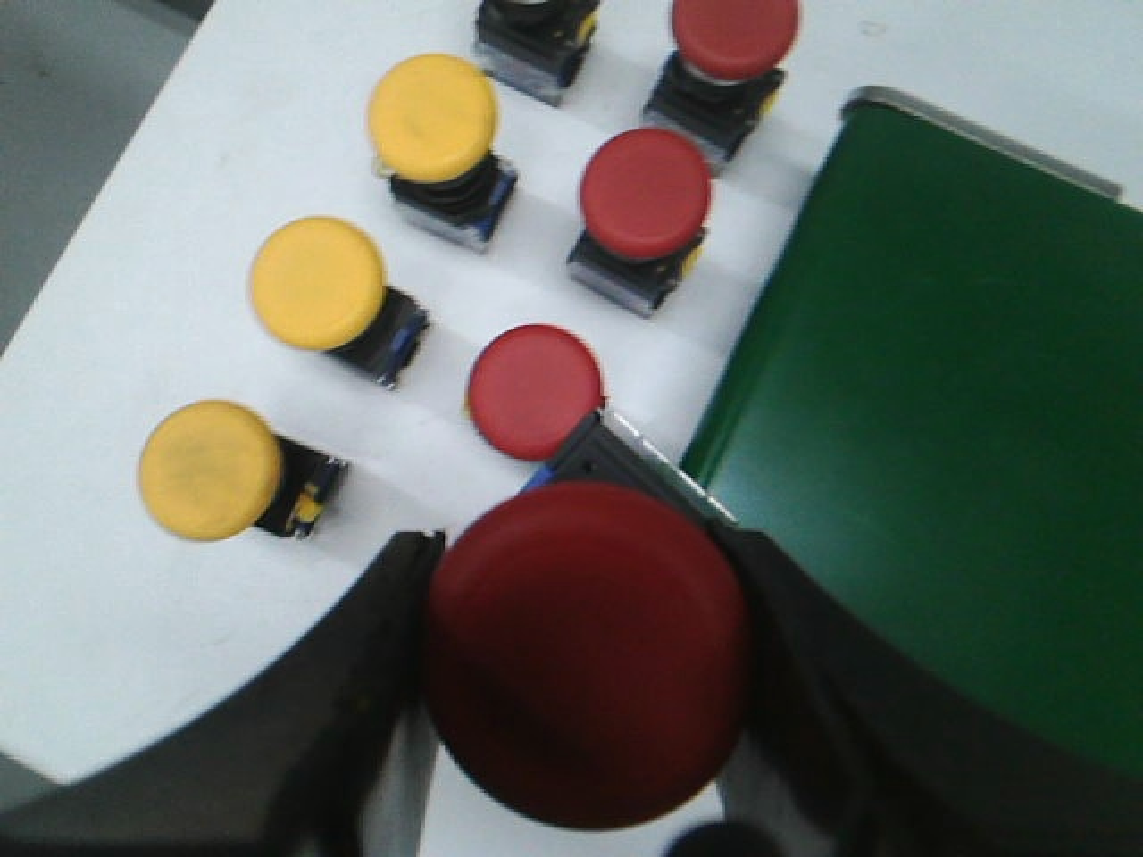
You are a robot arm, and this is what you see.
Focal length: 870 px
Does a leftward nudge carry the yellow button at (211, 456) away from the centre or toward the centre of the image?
away from the centre

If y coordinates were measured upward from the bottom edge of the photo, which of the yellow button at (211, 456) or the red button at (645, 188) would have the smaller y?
the yellow button

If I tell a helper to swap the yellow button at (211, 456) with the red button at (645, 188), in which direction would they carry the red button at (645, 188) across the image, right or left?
left

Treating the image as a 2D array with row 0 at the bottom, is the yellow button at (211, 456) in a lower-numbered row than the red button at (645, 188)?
yes

